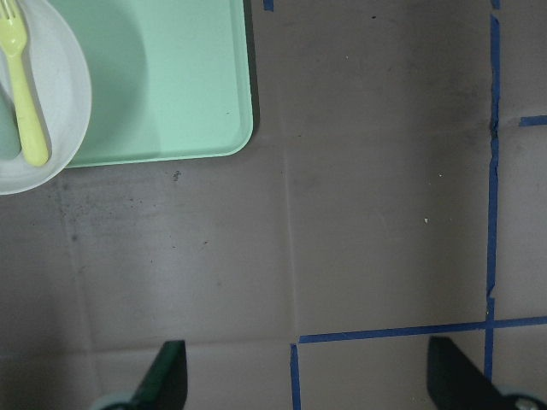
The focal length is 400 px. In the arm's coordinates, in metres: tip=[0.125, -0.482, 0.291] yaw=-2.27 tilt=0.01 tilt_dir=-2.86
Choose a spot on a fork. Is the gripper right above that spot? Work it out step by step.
Fork: at (14, 38)
Going straight down, the gripper lands at: (285, 228)
Error right in the picture ≈ -0.257 m
Error up in the picture ≈ 0.199 m
Picture right, in the arm's axes = (cos(yaw), sin(yaw)) = (cos(-2.27), sin(-2.27)) = (-0.644, -0.765)
Picture up, in the arm's axes = (-sin(yaw), cos(yaw)) = (0.765, -0.644)
Move = error right × picture right + error up × picture up = -0.257 × (-0.644, -0.765) + 0.199 × (0.765, -0.644) = (0.318, 0.068) m
Goal = tip + move = (0.125, -0.482) + (0.318, 0.068) = (0.443, -0.414) m
Distance to move = √(0.318² + 0.068²) = 0.325 m
Lined up (within 0.02 m)? 0.325 ≥ 0.02, so no
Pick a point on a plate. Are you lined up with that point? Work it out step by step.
Plate: at (57, 72)
Going straight down, the gripper lands at: (285, 228)
Error right in the picture ≈ -0.232 m
Error up in the picture ≈ 0.172 m
Picture right, in the arm's axes = (cos(yaw), sin(yaw)) = (cos(-2.27), sin(-2.27)) = (-0.644, -0.765)
Picture up, in the arm's axes = (-sin(yaw), cos(yaw)) = (0.765, -0.644)
Move = error right × picture right + error up × picture up = -0.232 × (-0.644, -0.765) + 0.172 × (0.765, -0.644) = (0.281, 0.067) m
Goal = tip + move = (0.125, -0.482) + (0.281, 0.067) = (0.406, -0.415) m
Distance to move = √(0.281² + 0.067²) = 0.289 m
Lined up (within 0.02 m)? 0.289 ≥ 0.02, so no
